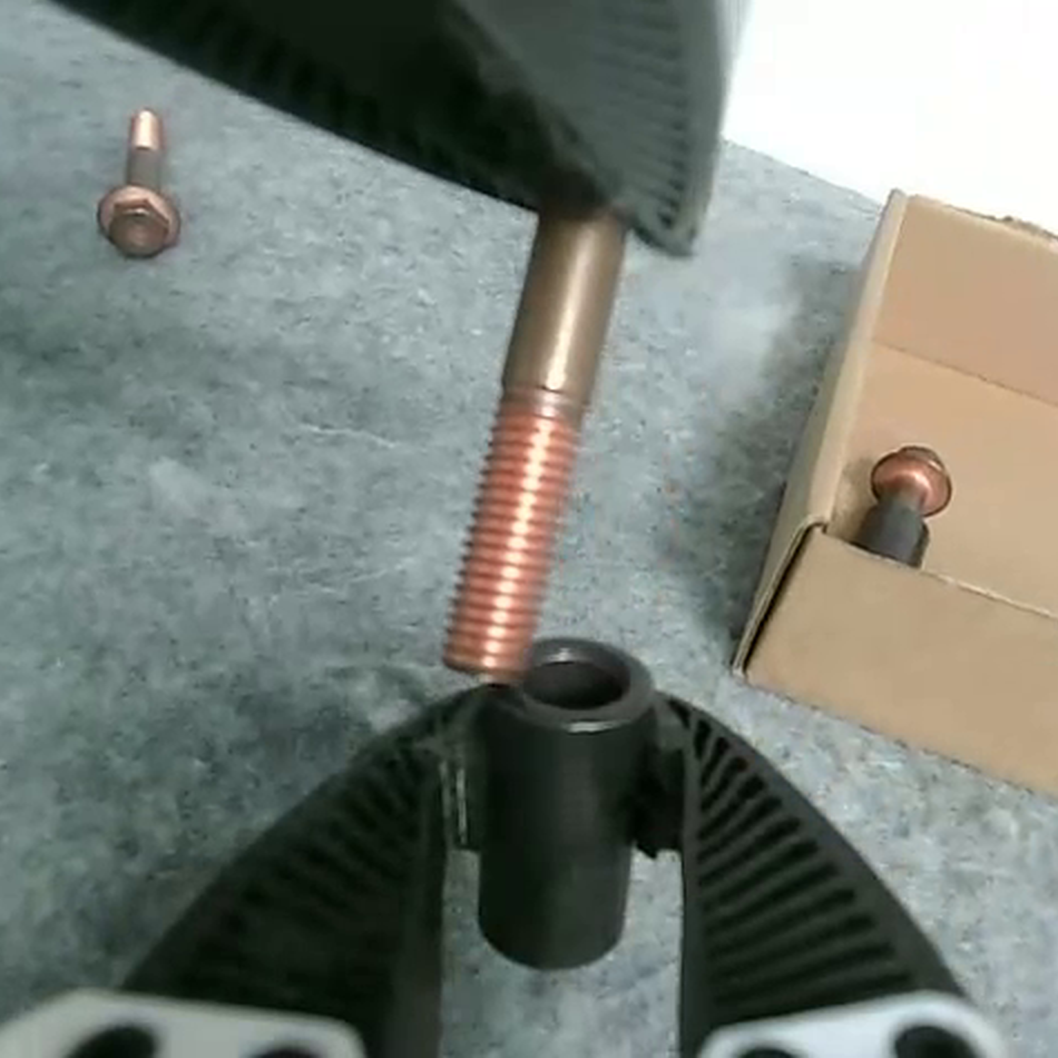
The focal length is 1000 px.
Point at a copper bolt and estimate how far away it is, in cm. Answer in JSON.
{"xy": [578, 255], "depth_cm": 10.1}
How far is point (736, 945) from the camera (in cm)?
8.5
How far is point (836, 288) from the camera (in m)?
0.348
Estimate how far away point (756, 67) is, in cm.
39.6
